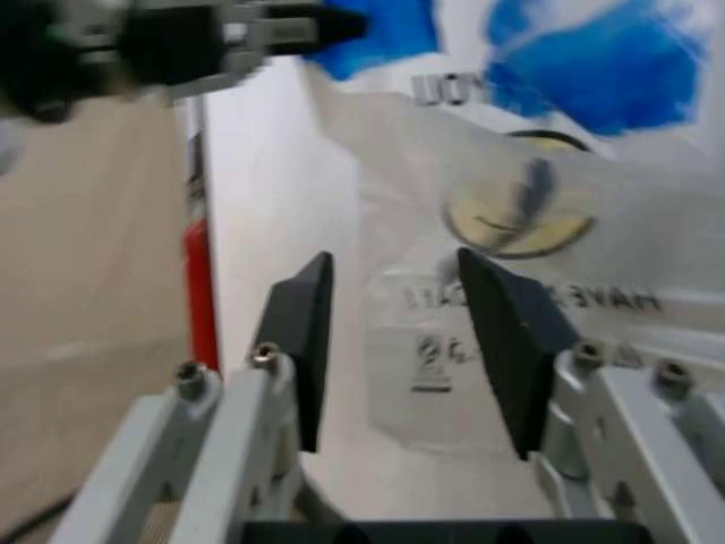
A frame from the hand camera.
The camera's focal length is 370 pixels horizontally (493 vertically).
**At what distance from the camera does the spot at pixel (659, 215) appear? Use millimeters. Reply in plain English.**
I'd estimate 277 mm.

**The spot at pixel (374, 103) is how far from the camera? Use millimeters. Reply in plain English.**
501 mm.

**The spot at pixel (429, 98) vs the spot at pixel (25, 313), which is nearer the lens? Reply in plain English.**
The closer one is the spot at pixel (429, 98).

**Of the spot at pixel (403, 456) and the spot at pixel (41, 232), which has the smaller depth? Reply in plain English.**
That would be the spot at pixel (403, 456).

**How far back from the lens is the spot at pixel (235, 244)? Use millimeters. Reply in plain English.**
It's roughly 896 mm from the lens.

**The spot at pixel (25, 313) and the spot at pixel (659, 215): distance? Use millimeters. Reply in plain English.**
I get 2316 mm.

